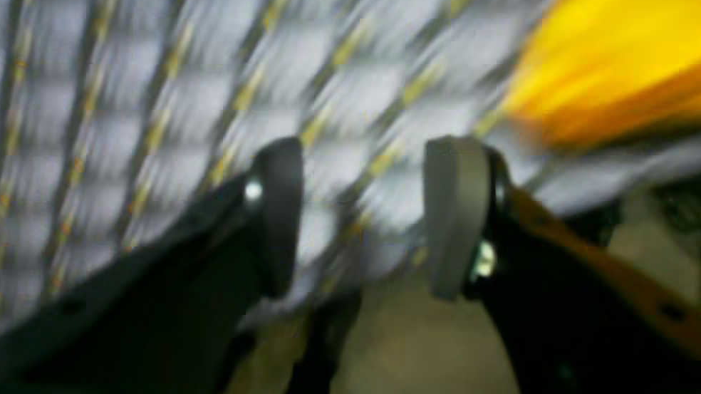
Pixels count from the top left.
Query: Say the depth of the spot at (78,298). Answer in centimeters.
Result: About 6 centimeters from the camera.
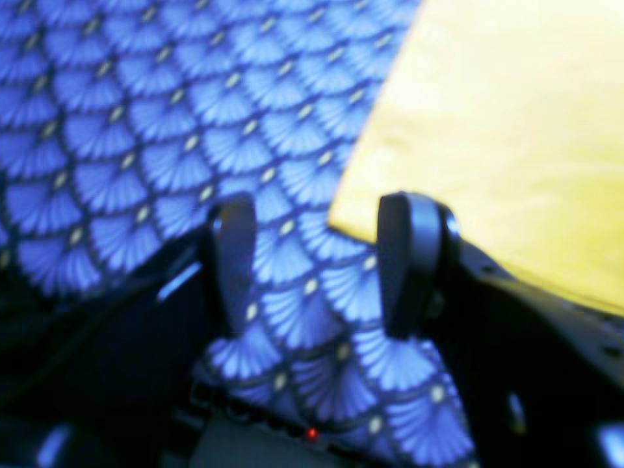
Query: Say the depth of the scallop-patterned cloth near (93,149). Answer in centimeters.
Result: About 16 centimeters from the camera.
